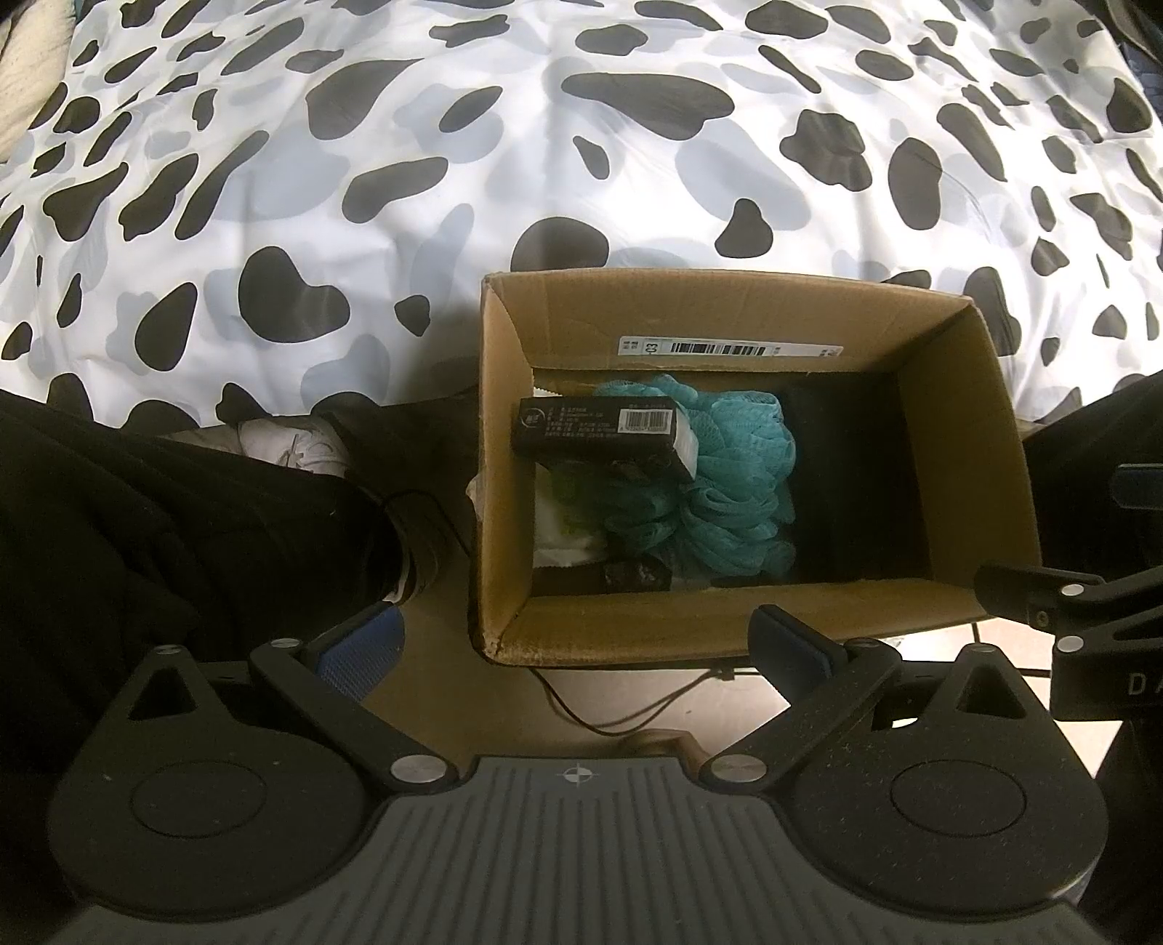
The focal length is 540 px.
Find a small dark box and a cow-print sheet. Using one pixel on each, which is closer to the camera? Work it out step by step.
Small dark box: pixel (644, 437), depth ~ 21.3 cm
Cow-print sheet: pixel (264, 208), depth ~ 24.8 cm
Depths: 21.3 < 24.8
Closer: small dark box
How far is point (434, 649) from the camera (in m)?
0.58
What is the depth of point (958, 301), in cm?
22.5
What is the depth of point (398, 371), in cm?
31.2
